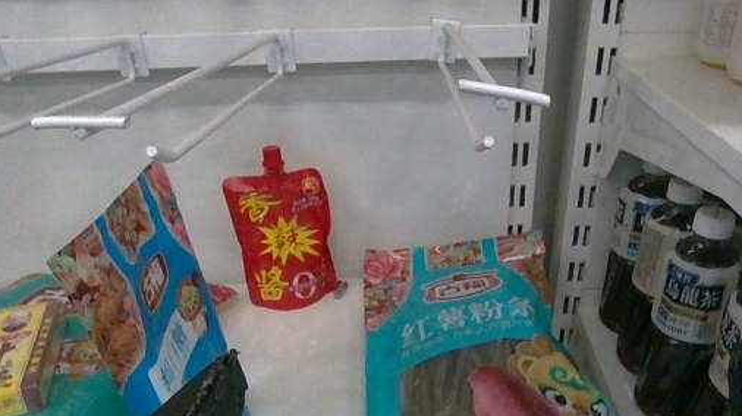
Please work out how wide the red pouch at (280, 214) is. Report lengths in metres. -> The estimated width of the red pouch at (280, 214) is 0.094 m.
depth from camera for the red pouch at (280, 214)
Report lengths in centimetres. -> In this image, the depth of the red pouch at (280, 214) is roughly 59.1 cm.
